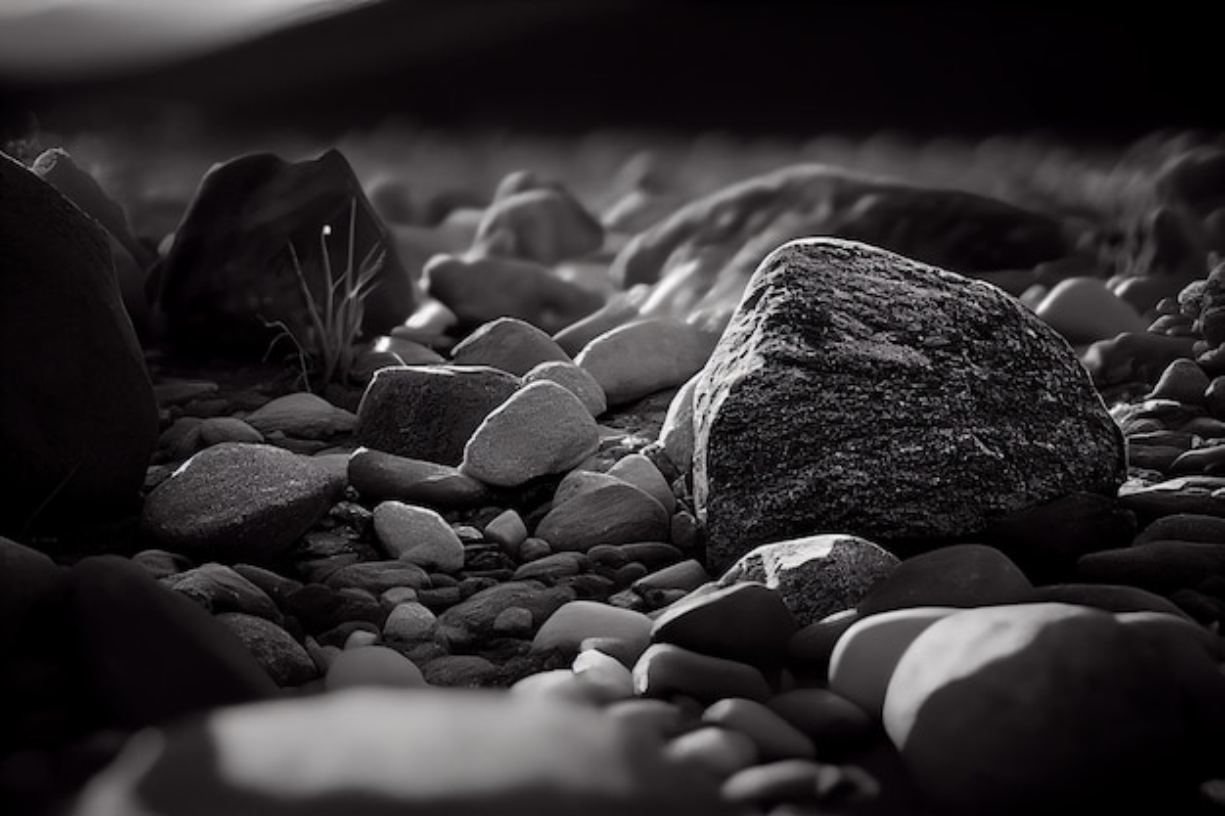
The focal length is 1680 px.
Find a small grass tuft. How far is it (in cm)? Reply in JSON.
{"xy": [331, 310], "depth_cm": 119.2}
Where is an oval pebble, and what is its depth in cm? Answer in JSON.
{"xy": [695, 676], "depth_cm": 76.1}
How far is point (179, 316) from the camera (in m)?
1.271
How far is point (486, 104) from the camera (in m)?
0.780
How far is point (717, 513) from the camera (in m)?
0.898
